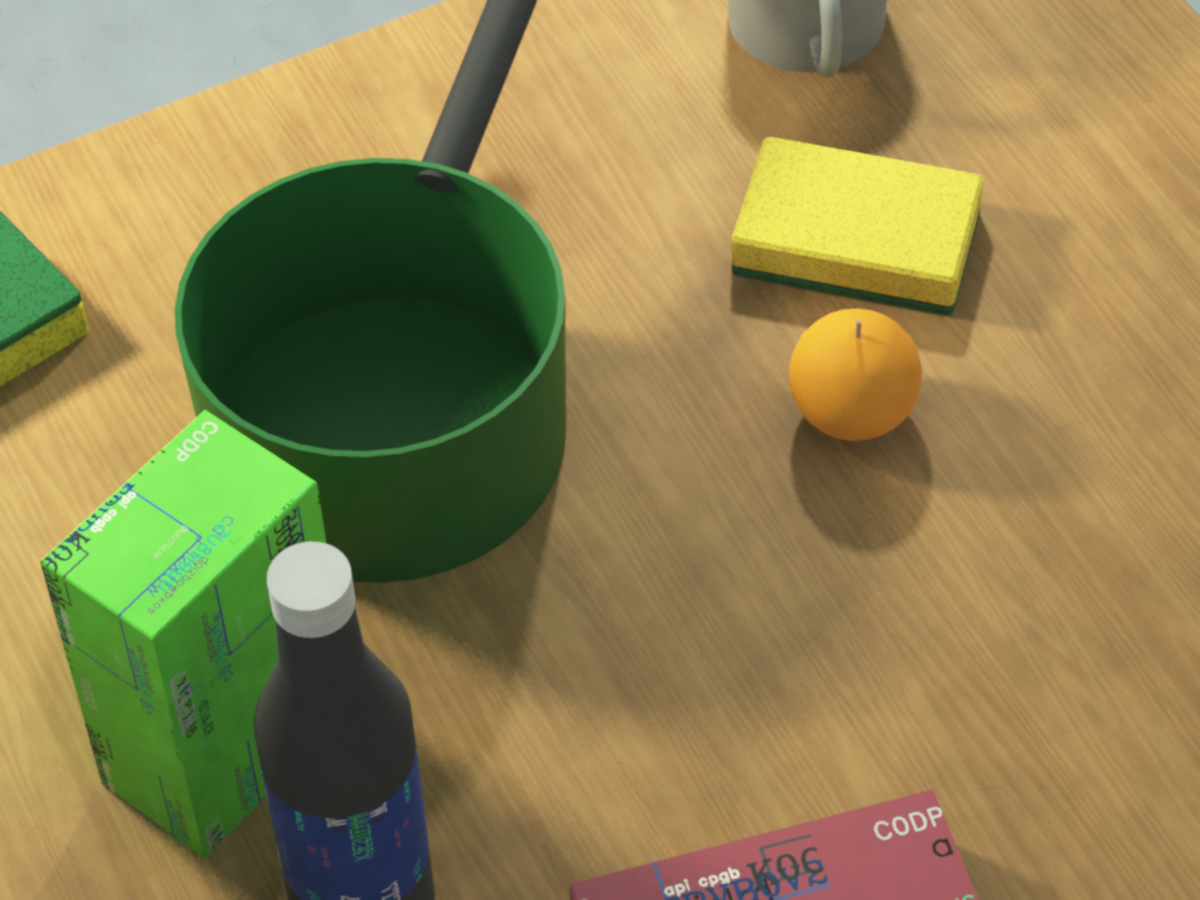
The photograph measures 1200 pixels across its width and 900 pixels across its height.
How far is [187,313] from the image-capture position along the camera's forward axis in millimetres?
1408

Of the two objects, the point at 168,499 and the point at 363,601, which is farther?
the point at 363,601

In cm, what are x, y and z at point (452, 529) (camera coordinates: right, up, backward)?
(-6.4, -3.5, -140.0)

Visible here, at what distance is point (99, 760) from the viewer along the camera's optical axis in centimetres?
134.1

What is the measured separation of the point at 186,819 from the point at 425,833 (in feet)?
0.359

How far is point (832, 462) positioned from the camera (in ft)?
4.773

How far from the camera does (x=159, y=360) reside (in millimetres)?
1501

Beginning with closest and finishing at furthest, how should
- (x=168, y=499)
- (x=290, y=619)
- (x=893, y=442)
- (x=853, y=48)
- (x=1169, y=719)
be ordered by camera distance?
(x=290, y=619) → (x=168, y=499) → (x=1169, y=719) → (x=893, y=442) → (x=853, y=48)

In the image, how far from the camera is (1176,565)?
1416 millimetres

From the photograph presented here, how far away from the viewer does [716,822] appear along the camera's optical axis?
52.80 inches

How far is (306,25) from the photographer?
2789 millimetres

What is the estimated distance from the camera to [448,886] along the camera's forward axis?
1.326 m

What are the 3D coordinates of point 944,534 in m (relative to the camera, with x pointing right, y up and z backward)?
(0.153, -0.038, -1.429)

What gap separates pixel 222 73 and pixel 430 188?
134.2 cm

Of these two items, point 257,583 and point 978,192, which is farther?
point 978,192

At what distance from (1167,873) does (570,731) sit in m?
0.257

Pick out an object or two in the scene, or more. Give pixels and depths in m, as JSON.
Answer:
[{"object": "sponge", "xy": [857, 225], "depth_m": 1.506}, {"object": "pot", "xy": [393, 337], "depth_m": 1.501}]

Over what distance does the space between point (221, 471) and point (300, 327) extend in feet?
0.852
